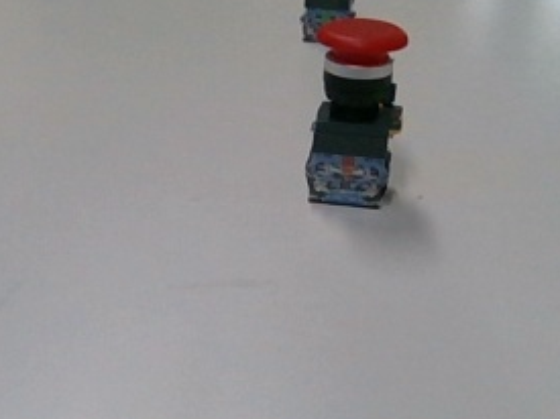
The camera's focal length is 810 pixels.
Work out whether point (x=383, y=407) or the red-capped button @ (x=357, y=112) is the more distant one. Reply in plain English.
Out of point (x=383, y=407) and the red-capped button @ (x=357, y=112), the one further from the camera is the red-capped button @ (x=357, y=112).

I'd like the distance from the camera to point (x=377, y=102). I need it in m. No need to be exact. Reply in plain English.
Looking through the camera, point (x=377, y=102) is about 0.35 m away.

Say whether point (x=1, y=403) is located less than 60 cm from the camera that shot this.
yes

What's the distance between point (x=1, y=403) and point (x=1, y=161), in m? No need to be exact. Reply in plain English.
A string stretched from point (x=1, y=403) to point (x=1, y=161) would measure 0.19 m.

